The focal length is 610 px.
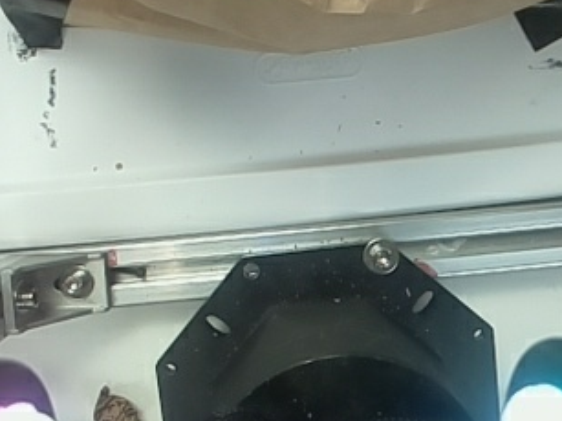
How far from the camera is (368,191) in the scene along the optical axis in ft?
0.981

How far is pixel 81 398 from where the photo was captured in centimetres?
30.6

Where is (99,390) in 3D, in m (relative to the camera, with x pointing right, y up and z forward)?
(-0.092, -0.092, 0.306)

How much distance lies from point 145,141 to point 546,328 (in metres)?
0.220

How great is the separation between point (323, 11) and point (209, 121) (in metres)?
0.146

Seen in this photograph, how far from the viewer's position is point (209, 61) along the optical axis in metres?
0.295

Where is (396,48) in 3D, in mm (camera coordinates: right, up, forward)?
(57, 80, 298)

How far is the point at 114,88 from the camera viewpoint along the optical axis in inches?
11.58

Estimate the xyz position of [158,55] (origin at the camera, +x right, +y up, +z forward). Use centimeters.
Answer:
(-6.0, 7.6, 29.4)

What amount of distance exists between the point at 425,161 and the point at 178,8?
0.532 feet

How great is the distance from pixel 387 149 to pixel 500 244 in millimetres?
74

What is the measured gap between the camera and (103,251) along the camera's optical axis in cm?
29.6

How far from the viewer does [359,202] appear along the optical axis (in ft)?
0.981

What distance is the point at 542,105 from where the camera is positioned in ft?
0.989

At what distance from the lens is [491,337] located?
0.288m

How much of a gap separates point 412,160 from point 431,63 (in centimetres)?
4.9

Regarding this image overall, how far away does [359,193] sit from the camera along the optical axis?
29.9 cm

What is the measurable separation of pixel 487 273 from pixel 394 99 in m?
0.098
